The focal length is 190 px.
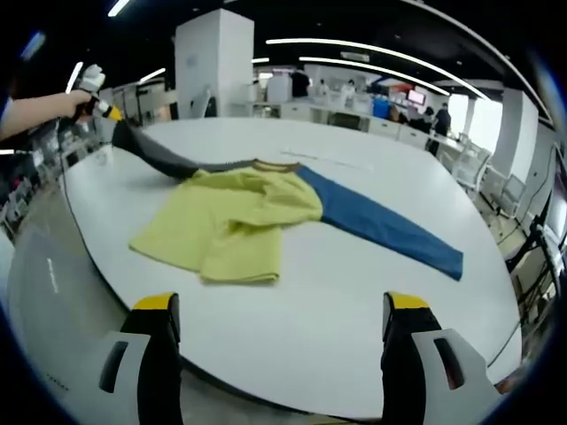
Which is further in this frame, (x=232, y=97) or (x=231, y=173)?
(x=232, y=97)

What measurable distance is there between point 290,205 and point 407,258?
0.23 m

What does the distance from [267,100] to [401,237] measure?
2598mm

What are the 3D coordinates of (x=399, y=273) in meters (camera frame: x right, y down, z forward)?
(0.175, 0.089, 0.228)

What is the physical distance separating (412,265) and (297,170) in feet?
1.13

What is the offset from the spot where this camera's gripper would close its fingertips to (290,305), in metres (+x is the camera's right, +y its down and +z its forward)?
(0.000, 0.051, 0.071)

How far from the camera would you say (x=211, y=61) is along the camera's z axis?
2.04 metres

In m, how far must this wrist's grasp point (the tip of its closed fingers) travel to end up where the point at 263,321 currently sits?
0.09

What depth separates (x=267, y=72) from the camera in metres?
5.06

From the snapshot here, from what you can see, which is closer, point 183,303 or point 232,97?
point 183,303

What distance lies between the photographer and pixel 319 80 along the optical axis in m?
5.51

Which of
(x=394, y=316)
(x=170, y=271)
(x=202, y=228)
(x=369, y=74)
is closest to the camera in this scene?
(x=394, y=316)

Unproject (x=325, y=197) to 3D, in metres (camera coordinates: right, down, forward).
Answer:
(0.092, -0.031, 0.374)

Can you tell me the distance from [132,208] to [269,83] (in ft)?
8.27

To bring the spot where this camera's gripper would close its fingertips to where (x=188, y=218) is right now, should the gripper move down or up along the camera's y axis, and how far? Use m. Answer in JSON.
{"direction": "up", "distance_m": 0.046}

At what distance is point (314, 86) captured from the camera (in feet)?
18.65

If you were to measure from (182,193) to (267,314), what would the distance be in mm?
321

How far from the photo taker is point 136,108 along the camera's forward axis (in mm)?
4431

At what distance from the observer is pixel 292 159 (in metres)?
0.55

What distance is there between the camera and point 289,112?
224.4 cm

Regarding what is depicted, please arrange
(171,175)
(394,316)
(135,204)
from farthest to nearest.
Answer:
(171,175) > (135,204) > (394,316)

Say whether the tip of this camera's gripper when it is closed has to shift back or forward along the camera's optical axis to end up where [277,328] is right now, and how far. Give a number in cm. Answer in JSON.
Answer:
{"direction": "forward", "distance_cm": 4.7}

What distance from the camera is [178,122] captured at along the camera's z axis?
4.160 feet

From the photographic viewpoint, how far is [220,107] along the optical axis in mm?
2471

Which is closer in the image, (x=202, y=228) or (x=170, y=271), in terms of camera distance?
(x=170, y=271)

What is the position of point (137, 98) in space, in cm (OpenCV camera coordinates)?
(-505.8, -405.8, 427.7)

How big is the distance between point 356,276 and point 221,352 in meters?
0.19
